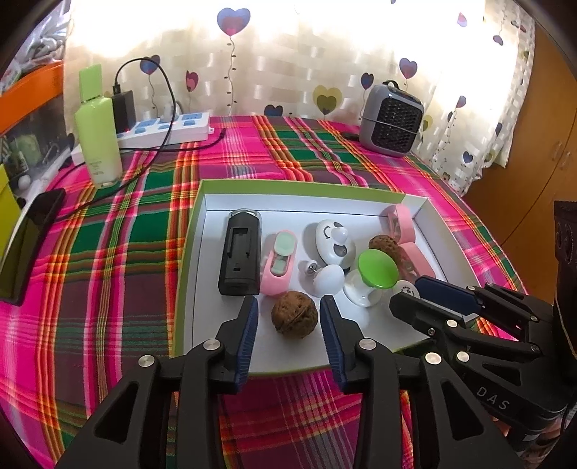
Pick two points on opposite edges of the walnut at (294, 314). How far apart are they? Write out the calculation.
Actual size ~ 2.6 cm
Edge pixels: (285, 337), (304, 293)
Apparent size = sqrt((304 - 285)**2 + (337 - 293)**2) = 48 px
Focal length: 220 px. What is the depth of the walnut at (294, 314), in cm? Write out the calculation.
Distance from the camera = focal length * actual size / apparent size = 220 * 2.6 / 48 = 11.9 cm
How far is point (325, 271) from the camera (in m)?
0.14
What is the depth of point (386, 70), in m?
0.40
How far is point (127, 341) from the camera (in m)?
0.11
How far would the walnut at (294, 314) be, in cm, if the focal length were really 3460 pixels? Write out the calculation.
Distance from the camera = focal length * actual size / apparent size = 3460 * 2.6 / 48 = 187.4 cm
